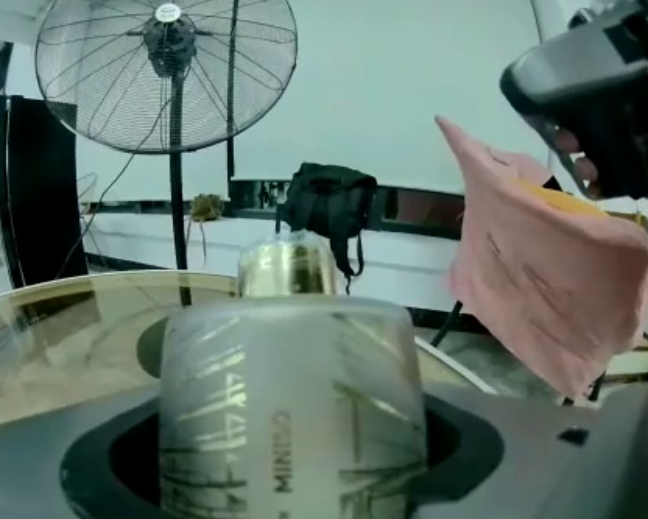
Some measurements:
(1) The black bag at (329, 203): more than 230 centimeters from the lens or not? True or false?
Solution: False
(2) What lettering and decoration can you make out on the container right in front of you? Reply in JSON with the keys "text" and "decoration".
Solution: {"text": "MINISO, printed sideways", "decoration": "shiny, leaf-like streaks on a pale surface"}
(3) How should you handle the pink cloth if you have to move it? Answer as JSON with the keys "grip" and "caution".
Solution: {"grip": "pinch a fold of the fabric and lift it slowly", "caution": "watch that it does not snag on whatever it is draped over"}
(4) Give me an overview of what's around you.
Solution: A pale container with a shiny metallic top is close in front of you, with a round tabletop behind it. Further back there is a large fan on a stand, a black bag and a pink cloth draped over something. At the upper right, a hand is holding a dark device.
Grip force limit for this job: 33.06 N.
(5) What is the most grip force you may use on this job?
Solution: You may use at most 33.06 N of grip force.
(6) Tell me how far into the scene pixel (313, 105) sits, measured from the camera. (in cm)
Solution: About 110.0 centimeters from the camera.
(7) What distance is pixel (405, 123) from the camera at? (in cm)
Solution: It's 106.2 centimeters away.
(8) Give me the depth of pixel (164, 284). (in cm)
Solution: 27.4 centimeters, roughly.
